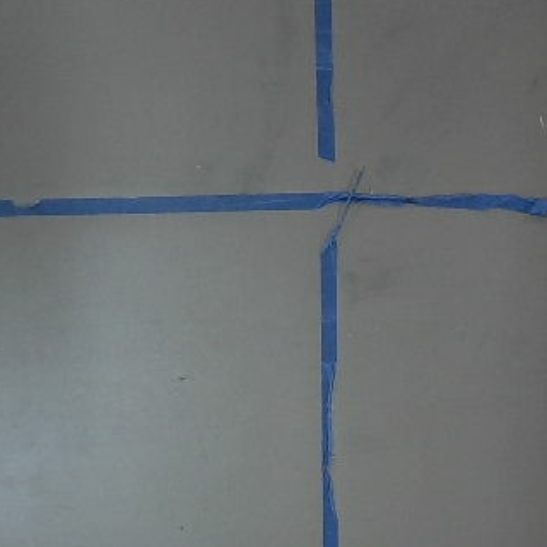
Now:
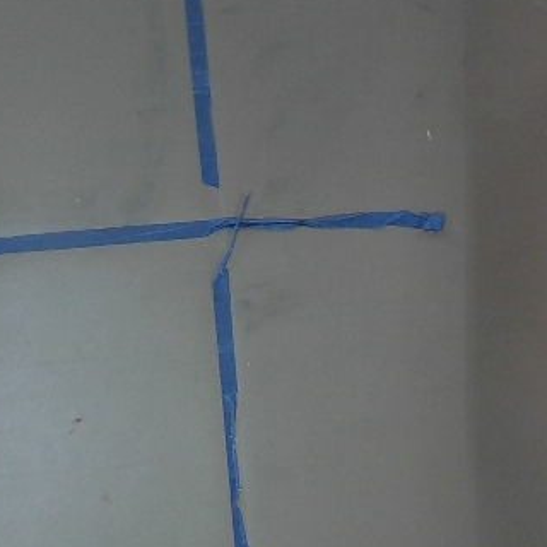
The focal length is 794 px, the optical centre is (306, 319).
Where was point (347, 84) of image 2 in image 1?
[466, 68]
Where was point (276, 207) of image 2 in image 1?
[387, 184]
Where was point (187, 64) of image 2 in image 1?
[312, 40]
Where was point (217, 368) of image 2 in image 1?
[319, 337]
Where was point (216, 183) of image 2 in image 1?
[332, 157]
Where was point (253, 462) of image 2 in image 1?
[346, 431]
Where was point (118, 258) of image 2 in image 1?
[233, 225]
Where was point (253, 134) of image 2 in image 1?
[371, 111]
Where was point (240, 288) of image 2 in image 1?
[346, 260]
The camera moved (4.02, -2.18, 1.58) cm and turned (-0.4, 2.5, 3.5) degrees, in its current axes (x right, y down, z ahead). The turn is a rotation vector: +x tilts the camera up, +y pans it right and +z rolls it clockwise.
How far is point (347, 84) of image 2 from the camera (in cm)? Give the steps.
In image 1: (466, 68)
Lens distortion: small
Without the rotation = (466, 68) rotated by (0.4, -2.5, -3.5) degrees = (415, 56)
Shift in x = 415 − 347 = 68 px
Pixels from centre = 415 − 306 = 109 px
Depth = (focal length × move right − pixels from centre × move ahead) ÷ shift = (794 × 4.02 − 109 × 1.58) ÷ 68 = (3191.88 − 172.22) ÷ 68 = 3019.66 ÷ 68 = 44.4 cm
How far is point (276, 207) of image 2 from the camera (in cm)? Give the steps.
In image 1: (387, 184)
Lens distortion: small
Without the rotation = (387, 184) rotated by (0.4, -2.5, -3.5) degrees = (344, 175)
Shift in x = 344 − 276 = 68 px
Pixels from centre = 344 − 306 = 38 px
Depth = (focal length × move right − pixels from centre × move ahead) ÷ shift = (794 × 4.02 − 38 × 1.58) ÷ 68 = (3191.88 − 60.04) ÷ 68 = 3131.84 ÷ 68 = 46.1 cm
